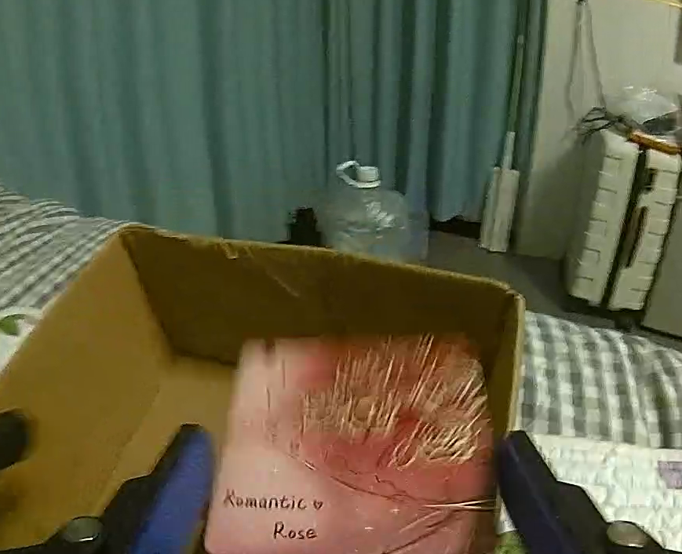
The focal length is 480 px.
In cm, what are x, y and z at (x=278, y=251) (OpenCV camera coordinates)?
(-3.1, -1.3, 23.6)

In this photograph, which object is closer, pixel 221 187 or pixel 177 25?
pixel 177 25

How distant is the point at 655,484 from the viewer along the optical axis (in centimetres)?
22.9

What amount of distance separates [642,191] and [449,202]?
92.4 cm

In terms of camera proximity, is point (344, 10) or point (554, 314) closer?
point (554, 314)

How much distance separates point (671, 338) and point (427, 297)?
1.702 metres

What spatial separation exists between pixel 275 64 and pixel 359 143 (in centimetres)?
60.2

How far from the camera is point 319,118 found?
2105 mm

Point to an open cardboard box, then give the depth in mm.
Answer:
[82, 322], 233 mm

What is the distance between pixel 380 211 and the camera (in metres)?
1.480

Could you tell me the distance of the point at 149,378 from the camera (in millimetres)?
297

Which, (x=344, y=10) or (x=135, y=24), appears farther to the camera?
(x=344, y=10)

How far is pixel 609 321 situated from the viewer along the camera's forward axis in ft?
5.102

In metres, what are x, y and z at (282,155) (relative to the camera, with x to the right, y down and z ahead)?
(-0.232, -0.485, 1.890)

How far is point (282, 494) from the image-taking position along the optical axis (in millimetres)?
103

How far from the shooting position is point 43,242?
1.678 feet

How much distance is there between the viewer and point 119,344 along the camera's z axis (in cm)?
26.4

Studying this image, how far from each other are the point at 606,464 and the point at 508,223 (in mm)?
1848
